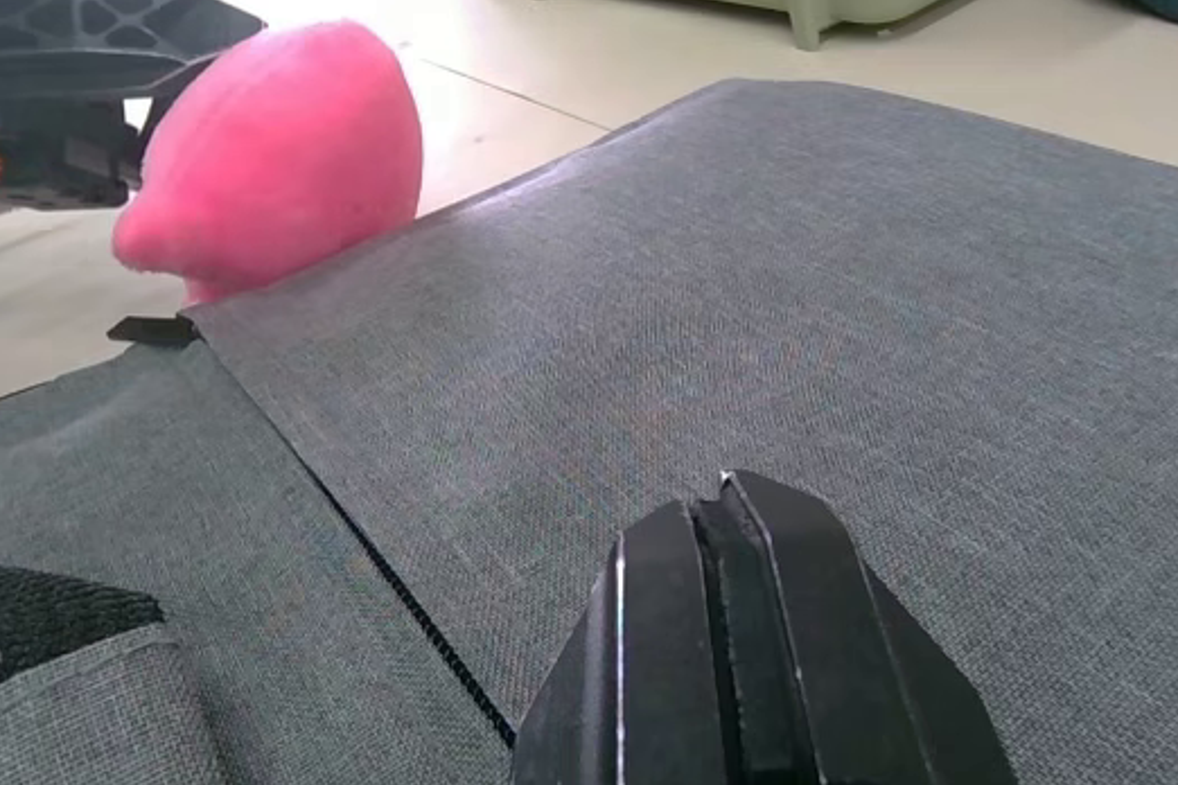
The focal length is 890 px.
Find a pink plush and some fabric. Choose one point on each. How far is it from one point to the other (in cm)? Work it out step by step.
Pink plush: at (285, 159), depth ≈ 21.3 cm
Fabric: at (1052, 362), depth ≈ 13.3 cm
Gap in the image plane ≈ 15.7 cm
Depth gap = 21.3 − 13.3 = 8.0 cm
Distance = √(gap in the image plane² + depth gap²) = √(15.7² + 8.0²) = 17.6 cm
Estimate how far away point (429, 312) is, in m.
0.18
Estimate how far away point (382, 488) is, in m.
0.13
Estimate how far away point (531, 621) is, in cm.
10.6
